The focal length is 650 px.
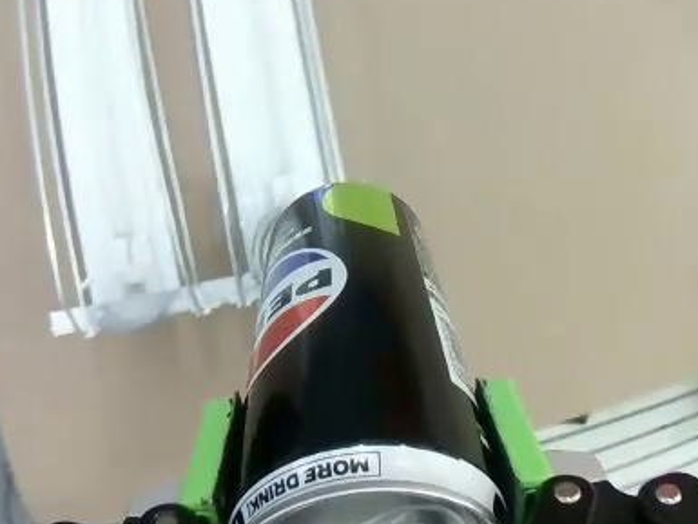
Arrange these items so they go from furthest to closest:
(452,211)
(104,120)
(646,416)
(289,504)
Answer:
(646,416) > (452,211) > (104,120) > (289,504)

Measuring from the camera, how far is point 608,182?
0.507 m

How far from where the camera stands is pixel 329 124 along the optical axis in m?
0.469

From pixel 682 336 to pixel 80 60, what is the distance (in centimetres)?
54.6

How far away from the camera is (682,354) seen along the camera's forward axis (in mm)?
533

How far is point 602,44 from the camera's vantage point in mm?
497

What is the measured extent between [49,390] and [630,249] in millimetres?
477

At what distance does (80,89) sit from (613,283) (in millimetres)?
446

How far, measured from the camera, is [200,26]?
1.466 feet

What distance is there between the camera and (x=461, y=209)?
49.0 cm

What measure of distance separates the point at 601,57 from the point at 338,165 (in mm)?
240

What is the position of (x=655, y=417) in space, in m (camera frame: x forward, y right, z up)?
(0.688, 0.354, -0.182)

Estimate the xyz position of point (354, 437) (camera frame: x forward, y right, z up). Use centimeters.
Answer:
(11.1, 0.1, -3.1)

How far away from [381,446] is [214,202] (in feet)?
1.219

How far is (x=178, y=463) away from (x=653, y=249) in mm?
425

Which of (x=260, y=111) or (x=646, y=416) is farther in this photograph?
(x=646, y=416)

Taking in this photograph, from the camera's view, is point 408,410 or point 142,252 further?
point 142,252

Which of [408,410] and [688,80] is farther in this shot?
[688,80]

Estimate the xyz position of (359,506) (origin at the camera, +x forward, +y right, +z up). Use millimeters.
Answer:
(105, 2, -41)

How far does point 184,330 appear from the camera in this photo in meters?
0.465

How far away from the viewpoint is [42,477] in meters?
0.455

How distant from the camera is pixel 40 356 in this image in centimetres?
44.9

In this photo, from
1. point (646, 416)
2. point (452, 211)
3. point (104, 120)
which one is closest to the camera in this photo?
point (104, 120)
